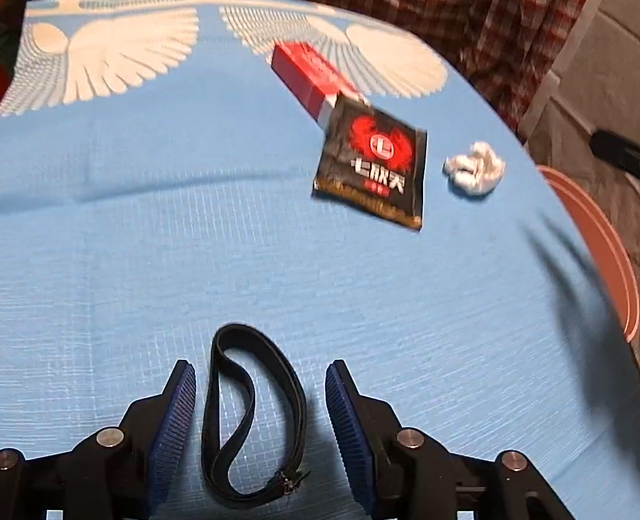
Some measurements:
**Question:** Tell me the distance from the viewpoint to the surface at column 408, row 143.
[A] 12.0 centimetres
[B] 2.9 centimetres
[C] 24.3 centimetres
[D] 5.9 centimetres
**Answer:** [C] 24.3 centimetres

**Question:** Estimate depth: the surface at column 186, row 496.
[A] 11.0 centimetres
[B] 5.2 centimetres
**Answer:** [A] 11.0 centimetres

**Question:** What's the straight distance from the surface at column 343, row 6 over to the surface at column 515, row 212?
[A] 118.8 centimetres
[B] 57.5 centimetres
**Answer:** [B] 57.5 centimetres

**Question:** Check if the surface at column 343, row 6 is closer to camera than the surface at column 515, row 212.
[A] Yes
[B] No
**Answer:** [B] No

